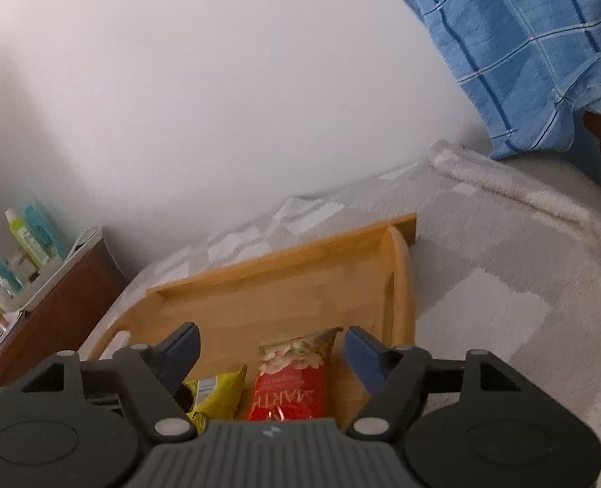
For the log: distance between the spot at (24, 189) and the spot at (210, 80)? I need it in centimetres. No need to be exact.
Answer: 68 cm
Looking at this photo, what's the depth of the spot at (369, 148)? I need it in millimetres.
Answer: 537 mm
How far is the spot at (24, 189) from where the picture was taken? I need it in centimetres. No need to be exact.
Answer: 73 cm
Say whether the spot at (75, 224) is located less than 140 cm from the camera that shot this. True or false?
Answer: true
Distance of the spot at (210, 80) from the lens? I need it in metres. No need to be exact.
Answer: 0.51 m
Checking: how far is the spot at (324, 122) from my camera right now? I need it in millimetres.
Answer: 527 mm
